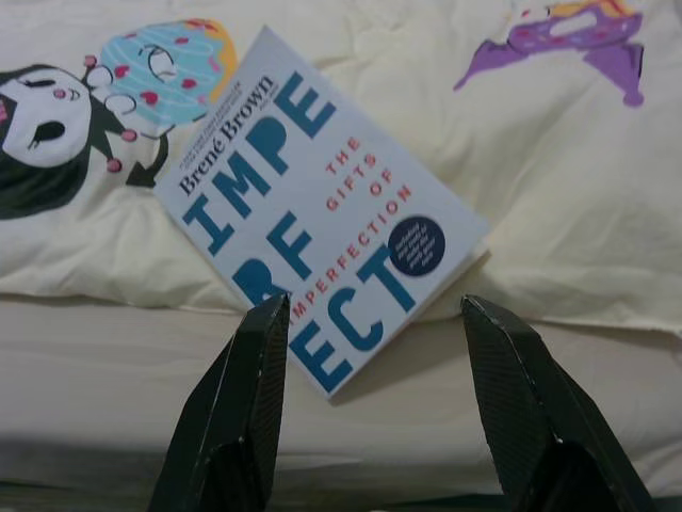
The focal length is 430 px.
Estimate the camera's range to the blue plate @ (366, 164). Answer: I don't see the blue plate anywhere in the frame.
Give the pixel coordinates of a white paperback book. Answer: (320, 219)
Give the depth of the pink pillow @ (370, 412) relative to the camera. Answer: The camera can't see the pink pillow from here.
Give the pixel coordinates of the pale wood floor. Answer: No pale wood floor in view, so I can't say.
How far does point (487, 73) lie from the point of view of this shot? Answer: 30.4 centimeters
